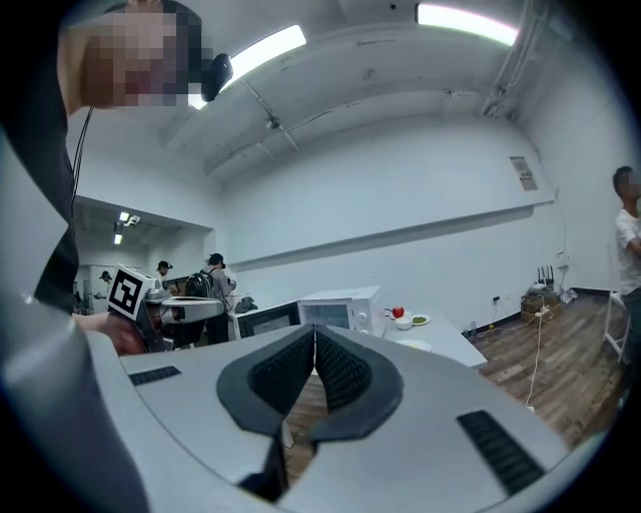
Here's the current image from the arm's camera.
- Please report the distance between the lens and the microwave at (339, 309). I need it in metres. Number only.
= 0.931
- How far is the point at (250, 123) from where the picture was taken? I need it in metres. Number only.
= 1.668
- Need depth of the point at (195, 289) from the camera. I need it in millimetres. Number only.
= 1513
